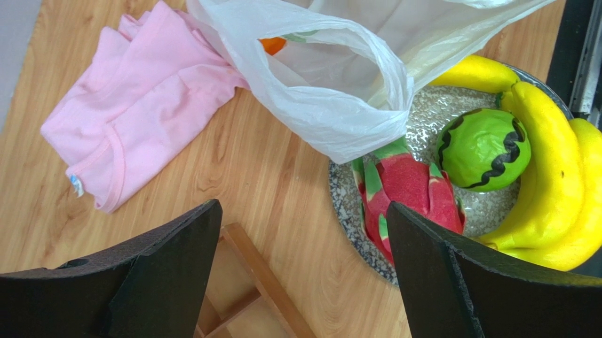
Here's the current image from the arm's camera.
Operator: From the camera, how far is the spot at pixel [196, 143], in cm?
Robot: 40
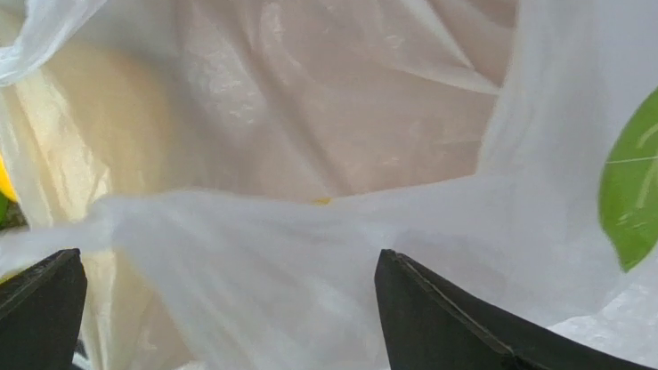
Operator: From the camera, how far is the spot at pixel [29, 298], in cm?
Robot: 10
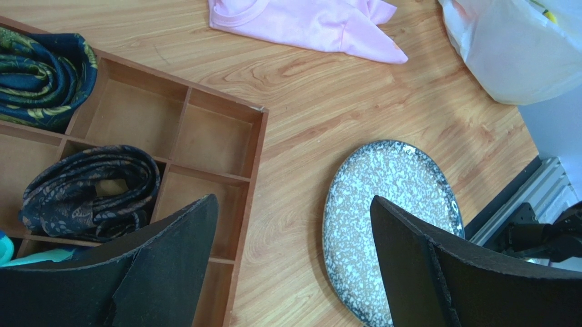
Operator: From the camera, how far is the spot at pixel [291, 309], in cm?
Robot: 36
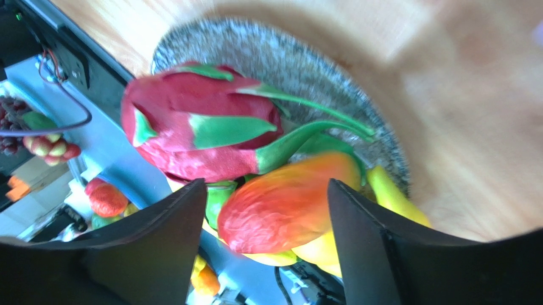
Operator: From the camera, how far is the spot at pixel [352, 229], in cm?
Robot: 10
